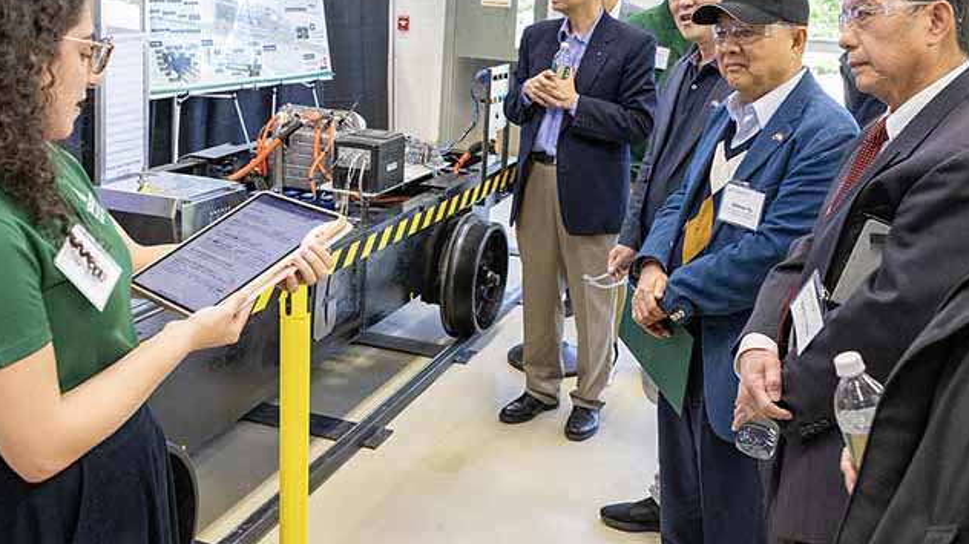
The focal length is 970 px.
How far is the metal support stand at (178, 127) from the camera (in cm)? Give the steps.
Endpoints: (180, 96), (172, 162)
Real span: about 33.5 cm
Apparent span = sqrt((180 - 172)^2 + (162 - 96)^2) = 66 px
Depth = focal length * real span / apparent span = 970 * 33.5 / 66 = 492.3 cm
